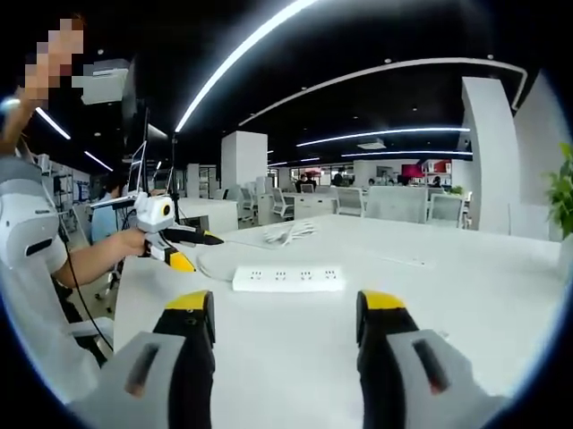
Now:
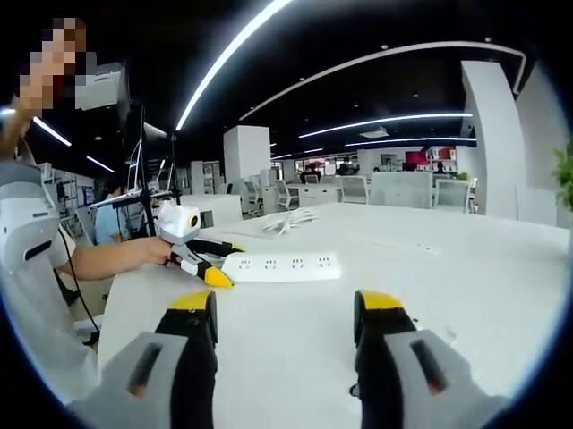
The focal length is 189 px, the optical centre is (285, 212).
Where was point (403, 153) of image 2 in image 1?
[399, 165]
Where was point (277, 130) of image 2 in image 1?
[276, 138]
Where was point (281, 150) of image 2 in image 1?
[278, 158]
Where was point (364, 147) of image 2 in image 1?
[361, 157]
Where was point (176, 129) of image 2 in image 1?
[176, 131]
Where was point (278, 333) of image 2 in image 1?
[293, 340]
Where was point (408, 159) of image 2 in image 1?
[404, 172]
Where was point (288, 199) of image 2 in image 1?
[284, 208]
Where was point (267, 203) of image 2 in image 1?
[261, 210]
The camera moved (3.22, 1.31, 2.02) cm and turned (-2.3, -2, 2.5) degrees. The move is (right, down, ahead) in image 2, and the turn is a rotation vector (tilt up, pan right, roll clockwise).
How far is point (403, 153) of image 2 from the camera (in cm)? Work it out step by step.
Same point in image 1: (399, 165)
Lens distortion: too large to triangulate
Depth ≈ 450.6 cm
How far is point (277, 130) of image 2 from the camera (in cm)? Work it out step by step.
Same point in image 1: (276, 138)
Lens distortion: small
Without the rotation = (276, 138) rotated by (2.3, 2, -2.5) degrees = (279, 130)
Disparity in x = 279 − 277 = 2 px, too small to triangulate
Depth ≈ 538.8 cm
